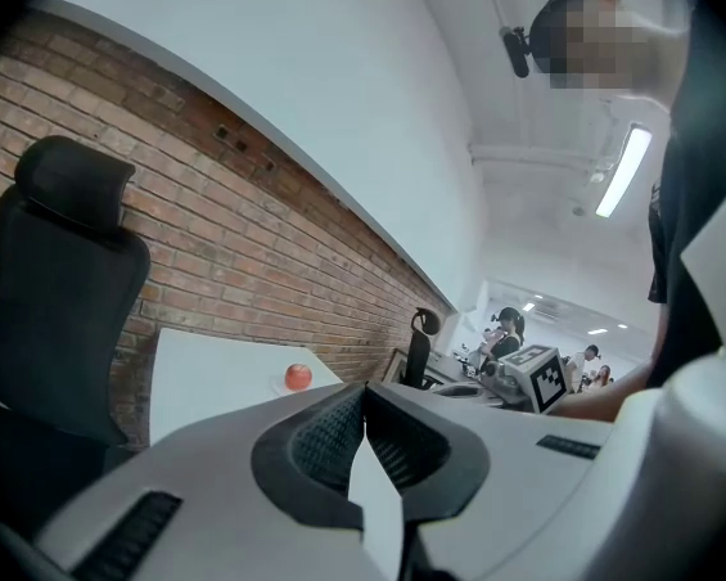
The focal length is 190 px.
A string stretched from the surface at column 456, row 161 to the surface at column 524, row 307 would measure 161 inches.
Of the surface at column 384, row 117 and the surface at column 248, row 203, the camera is closer to the surface at column 248, row 203.
The distance from the camera to the surface at column 225, row 261 is 22 inches.
Of the surface at column 207, row 233 and the surface at column 506, row 269, the one farther from the camera is the surface at column 506, row 269.
From the viewpoint of this photo, the surface at column 524, row 307 is 147 inches away.
From the lens, the surface at column 456, row 161 is about 54 inches away.
